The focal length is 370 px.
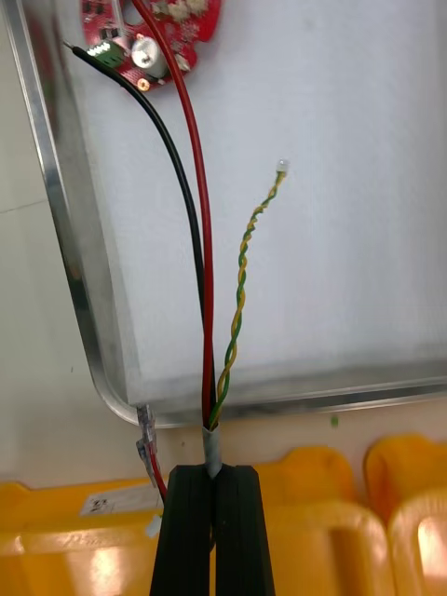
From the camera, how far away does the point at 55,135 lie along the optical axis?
0.700 feet

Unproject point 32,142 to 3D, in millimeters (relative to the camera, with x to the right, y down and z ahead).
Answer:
(-125, -106, 248)

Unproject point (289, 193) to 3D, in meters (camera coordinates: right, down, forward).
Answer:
(0.045, -0.064, 0.226)

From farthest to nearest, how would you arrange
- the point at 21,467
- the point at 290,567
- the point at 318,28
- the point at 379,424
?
the point at 21,467, the point at 290,567, the point at 379,424, the point at 318,28

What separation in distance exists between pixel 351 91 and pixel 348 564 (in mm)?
292

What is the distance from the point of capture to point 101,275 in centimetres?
24.0

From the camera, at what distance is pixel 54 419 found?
11.24 inches

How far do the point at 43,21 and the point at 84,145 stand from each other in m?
0.074

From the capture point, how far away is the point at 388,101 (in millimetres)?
212

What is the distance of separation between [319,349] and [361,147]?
0.127 m

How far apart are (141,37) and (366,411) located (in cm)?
27.6

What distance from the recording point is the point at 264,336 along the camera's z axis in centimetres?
24.1

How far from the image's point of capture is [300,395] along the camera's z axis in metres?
0.225

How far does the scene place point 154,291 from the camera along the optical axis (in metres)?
0.247

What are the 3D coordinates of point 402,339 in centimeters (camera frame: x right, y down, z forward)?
(11.9, 2.7, 23.2)

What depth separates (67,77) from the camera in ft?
0.752

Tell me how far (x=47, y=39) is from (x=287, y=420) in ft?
0.952

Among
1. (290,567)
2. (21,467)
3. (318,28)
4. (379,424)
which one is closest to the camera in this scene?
(318,28)

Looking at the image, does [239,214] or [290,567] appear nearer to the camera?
[239,214]

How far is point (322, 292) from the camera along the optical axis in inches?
9.17

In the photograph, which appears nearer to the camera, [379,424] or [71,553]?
[379,424]

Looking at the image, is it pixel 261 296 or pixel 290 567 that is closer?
pixel 261 296

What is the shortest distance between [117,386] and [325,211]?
0.564ft
